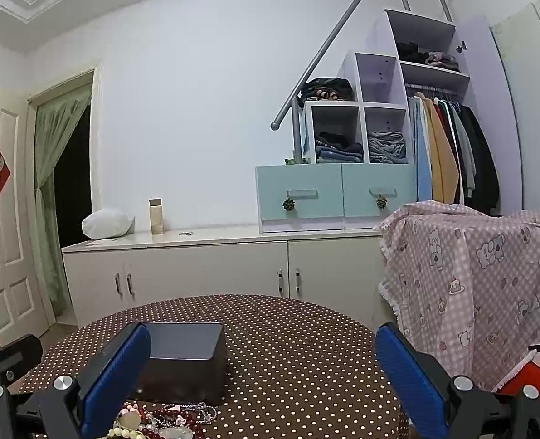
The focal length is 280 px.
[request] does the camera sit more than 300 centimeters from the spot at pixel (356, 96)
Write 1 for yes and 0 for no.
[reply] 0
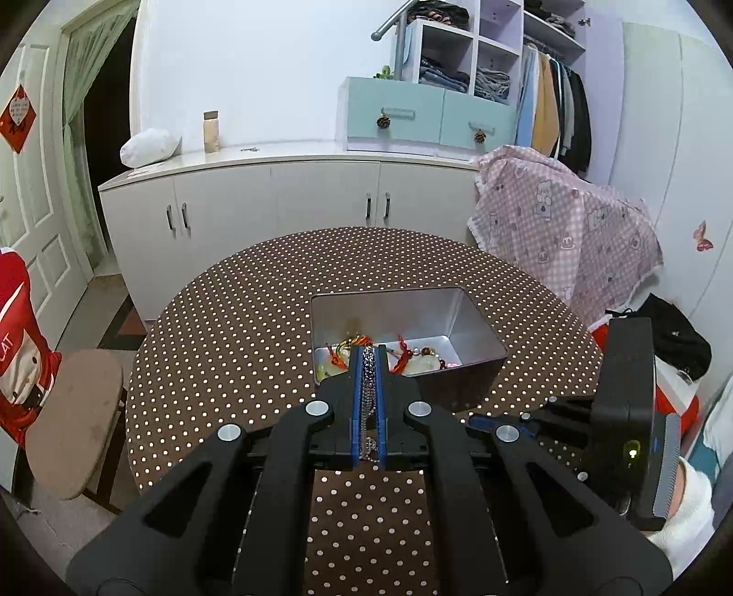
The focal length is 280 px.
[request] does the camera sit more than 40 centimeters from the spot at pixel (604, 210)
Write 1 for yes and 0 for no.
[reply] 1
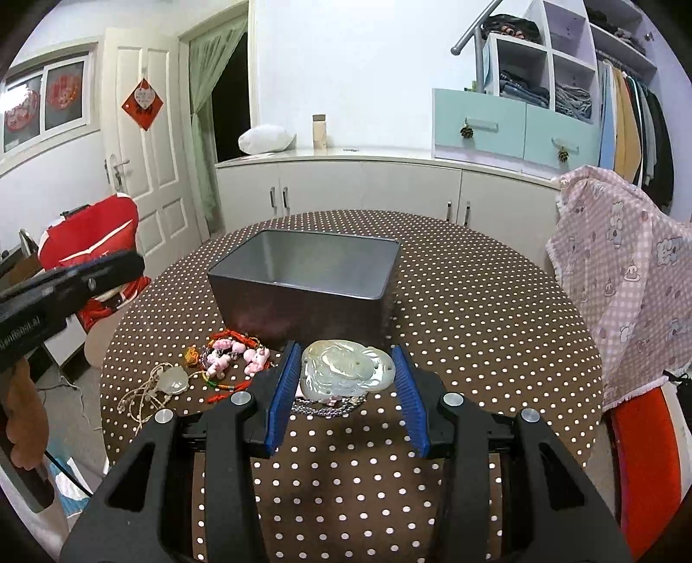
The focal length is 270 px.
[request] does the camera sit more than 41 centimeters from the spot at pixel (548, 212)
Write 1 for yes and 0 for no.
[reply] 1
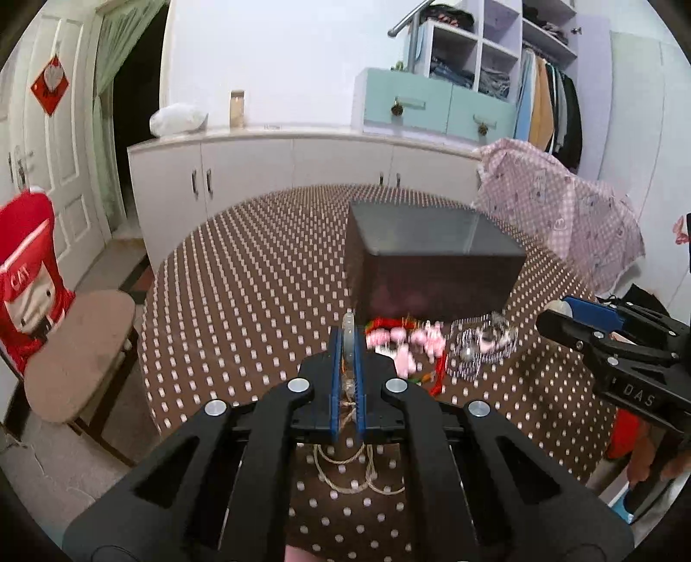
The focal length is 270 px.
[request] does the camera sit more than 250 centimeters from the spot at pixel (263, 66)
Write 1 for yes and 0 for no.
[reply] 0
